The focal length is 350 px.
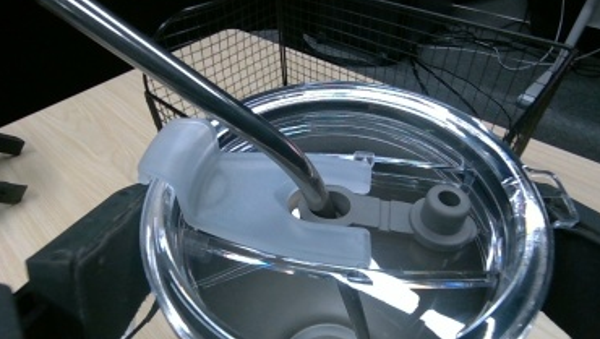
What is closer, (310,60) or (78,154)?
(78,154)

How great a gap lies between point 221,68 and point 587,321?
23.49 inches

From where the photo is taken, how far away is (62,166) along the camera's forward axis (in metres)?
0.44

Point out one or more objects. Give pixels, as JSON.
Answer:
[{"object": "metal straw", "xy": [177, 77]}, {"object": "clear lid", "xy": [347, 226]}]

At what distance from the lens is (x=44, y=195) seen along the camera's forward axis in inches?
15.86

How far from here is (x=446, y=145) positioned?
0.10m

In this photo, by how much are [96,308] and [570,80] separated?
2.12 meters

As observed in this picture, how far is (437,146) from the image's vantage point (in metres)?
0.10

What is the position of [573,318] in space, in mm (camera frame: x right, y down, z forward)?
(55, 30, 71)

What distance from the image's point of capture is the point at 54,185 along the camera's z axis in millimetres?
414

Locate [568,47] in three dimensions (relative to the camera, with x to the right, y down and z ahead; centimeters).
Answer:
(20.3, -9.2, 26.3)

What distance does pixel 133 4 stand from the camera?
108.1 centimetres

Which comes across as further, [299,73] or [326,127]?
[299,73]

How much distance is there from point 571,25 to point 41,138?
2.06 metres

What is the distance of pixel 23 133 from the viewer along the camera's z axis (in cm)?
48.9

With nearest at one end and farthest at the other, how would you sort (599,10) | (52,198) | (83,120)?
1. (52,198)
2. (83,120)
3. (599,10)

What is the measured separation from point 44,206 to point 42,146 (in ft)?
0.39

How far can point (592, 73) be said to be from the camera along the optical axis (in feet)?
5.53
